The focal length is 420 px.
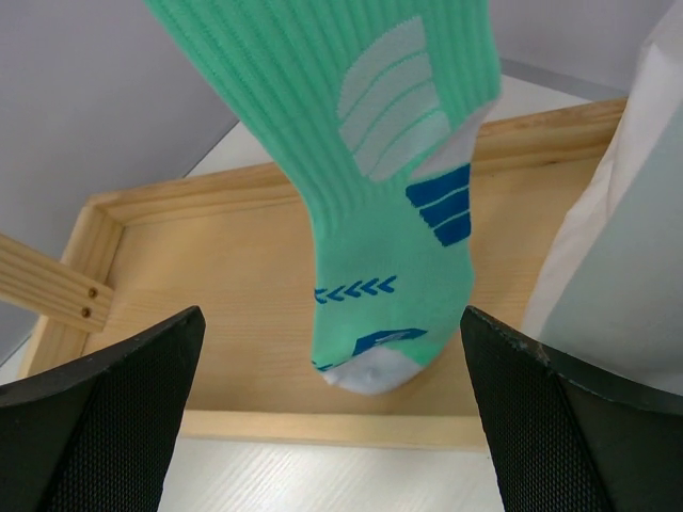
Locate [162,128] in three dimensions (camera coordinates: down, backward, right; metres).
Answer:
(-0.165, -0.522, -0.225)

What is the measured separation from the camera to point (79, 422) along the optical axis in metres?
0.08

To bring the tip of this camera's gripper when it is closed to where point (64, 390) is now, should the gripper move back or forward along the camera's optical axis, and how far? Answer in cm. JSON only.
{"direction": "back", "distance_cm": 7.2}

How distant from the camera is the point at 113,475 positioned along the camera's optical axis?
0.09 metres

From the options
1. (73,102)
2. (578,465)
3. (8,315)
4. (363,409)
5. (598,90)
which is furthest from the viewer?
(8,315)

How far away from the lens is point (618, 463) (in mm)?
68

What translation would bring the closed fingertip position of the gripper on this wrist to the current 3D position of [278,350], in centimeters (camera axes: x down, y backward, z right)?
(5.6, -20.1, -4.9)

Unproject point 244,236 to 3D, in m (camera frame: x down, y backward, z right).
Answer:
(-0.023, -0.420, -0.097)

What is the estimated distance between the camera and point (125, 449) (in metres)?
0.09

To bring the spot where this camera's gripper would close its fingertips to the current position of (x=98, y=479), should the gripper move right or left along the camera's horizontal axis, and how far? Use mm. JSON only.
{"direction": "left", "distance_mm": 46}

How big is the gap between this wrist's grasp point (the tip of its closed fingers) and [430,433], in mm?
136

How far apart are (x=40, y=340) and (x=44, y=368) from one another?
2.6 cm

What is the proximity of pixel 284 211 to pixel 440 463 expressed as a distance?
0.858 feet

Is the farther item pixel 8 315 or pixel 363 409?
pixel 8 315

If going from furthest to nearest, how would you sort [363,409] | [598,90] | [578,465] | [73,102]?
1. [73,102]
2. [598,90]
3. [363,409]
4. [578,465]

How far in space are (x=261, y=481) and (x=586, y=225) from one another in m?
0.30

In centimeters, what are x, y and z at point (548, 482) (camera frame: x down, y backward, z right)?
(4.9, -9.0, 4.5)

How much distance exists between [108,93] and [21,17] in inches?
3.69

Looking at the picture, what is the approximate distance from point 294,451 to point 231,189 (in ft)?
0.81

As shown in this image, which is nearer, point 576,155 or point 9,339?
point 576,155

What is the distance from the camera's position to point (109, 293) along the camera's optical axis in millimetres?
434

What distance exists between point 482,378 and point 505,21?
39.7cm

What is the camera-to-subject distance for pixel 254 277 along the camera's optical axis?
15.46 inches

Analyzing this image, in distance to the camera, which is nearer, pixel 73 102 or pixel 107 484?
pixel 107 484

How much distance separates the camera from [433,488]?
0.897 ft

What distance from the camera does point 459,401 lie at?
11.27 inches

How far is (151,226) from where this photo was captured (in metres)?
0.47
